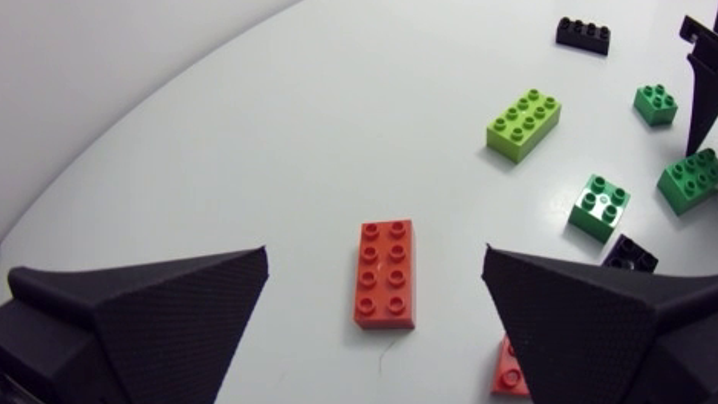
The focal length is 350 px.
Query: Can you tell how much farther the camera is from the surface at <652, 66> than from the surface at <355, 311>? Tell me briefly.
Result: Around 7.0 cm, I think.
Query: Tell me how far into the scene the surface at <244, 259> sits, measured from the camera. Tell me briefly.
Result: Looks like 9.8 cm.
Query: Is the camera more than 20 cm away from the surface at <181, 224>? Return a boolean.
Result: True
Query: distance from camera to the surface at <478, 132>? Answer in a sentence.
Result: I'd say 26.2 cm.
Query: Does the surface at <253, 285> fall at a range of less than 5 cm from the camera? Return a boolean.
Result: False
Query: What's the camera's distance to the surface at <199, 6>? Answer in a sentence.
Result: It's about 47.9 cm away.
